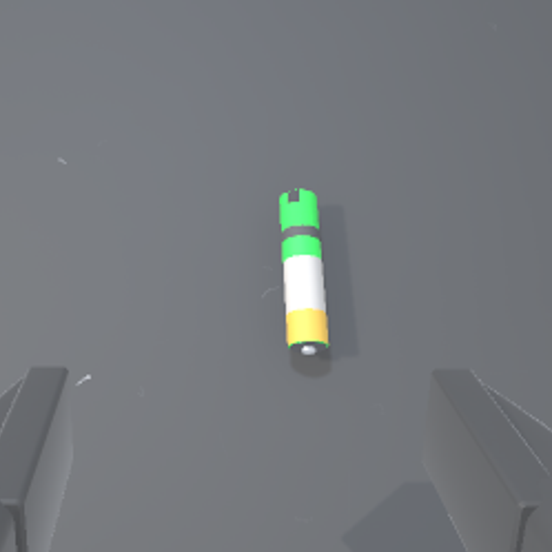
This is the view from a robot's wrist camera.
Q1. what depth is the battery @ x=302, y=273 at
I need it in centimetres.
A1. 18.7 centimetres

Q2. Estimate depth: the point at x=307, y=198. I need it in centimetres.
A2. 19.6 centimetres

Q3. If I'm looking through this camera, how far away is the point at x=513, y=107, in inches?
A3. 8.7 inches

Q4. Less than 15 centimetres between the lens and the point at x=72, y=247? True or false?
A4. false

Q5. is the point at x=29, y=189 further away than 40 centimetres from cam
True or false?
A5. false

